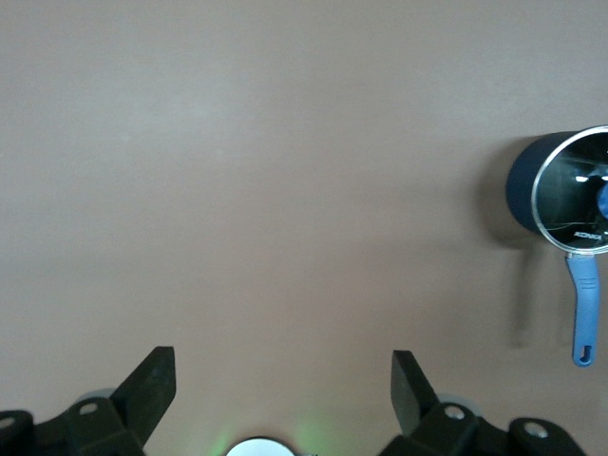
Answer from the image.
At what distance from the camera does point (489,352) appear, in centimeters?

around 64.0cm

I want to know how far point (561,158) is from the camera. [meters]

around 0.547m

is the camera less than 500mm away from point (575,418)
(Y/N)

N

